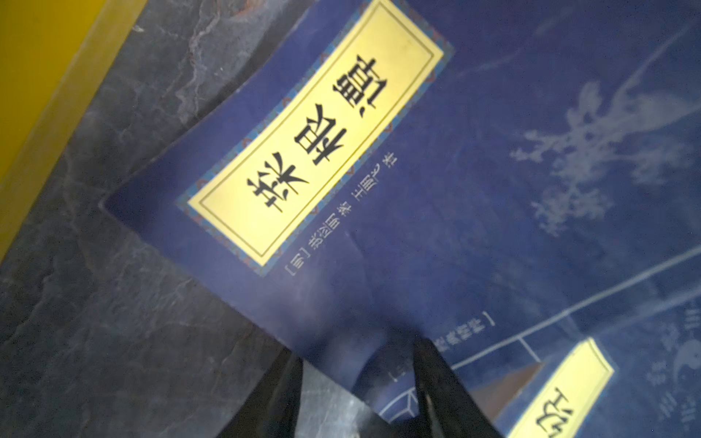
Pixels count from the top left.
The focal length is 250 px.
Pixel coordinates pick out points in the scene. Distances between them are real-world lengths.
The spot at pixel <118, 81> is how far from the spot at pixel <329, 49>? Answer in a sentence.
It's about 8.8cm.
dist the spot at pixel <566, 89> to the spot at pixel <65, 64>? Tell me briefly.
Somewhere around 16.8cm.
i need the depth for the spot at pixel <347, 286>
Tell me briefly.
Depth: 9.1cm.
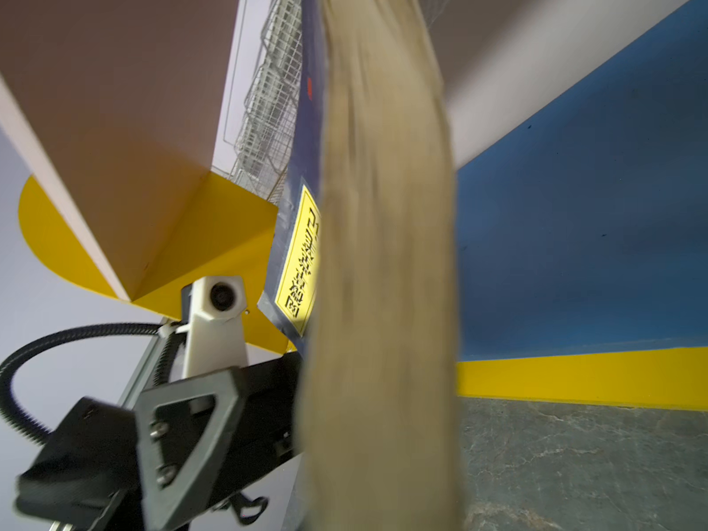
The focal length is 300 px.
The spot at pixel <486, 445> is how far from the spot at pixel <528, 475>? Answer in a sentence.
It's about 5.2cm.
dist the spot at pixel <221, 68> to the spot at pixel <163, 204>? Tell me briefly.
Somewhere around 14.0cm.
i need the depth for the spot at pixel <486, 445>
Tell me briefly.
Depth: 33.3cm.
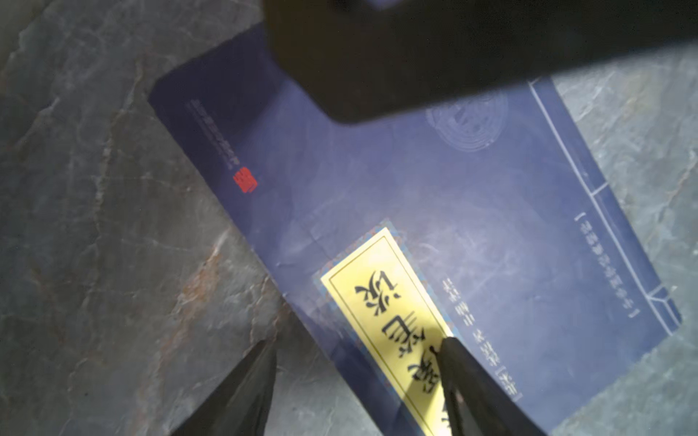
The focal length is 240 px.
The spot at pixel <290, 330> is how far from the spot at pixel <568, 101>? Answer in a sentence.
It's about 15.2cm.
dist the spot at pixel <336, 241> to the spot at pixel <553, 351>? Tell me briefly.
Somewhere around 9.9cm.
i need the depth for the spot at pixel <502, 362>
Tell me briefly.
Depth: 9.8cm.
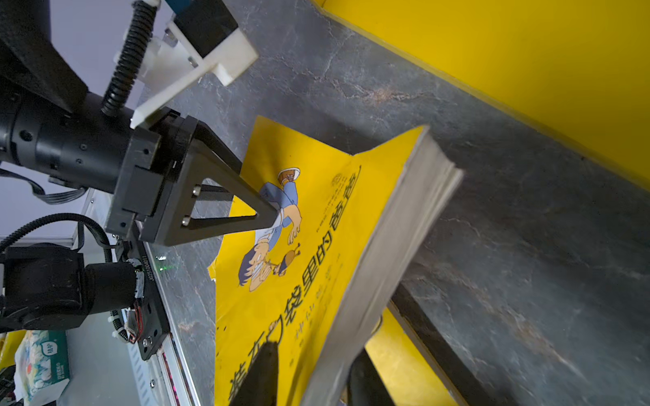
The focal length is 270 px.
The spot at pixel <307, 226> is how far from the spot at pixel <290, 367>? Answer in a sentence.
It's about 9.2cm.
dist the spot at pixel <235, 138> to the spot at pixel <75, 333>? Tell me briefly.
Somewhere around 57.9cm.
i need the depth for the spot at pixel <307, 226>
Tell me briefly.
Depth: 17.2cm.
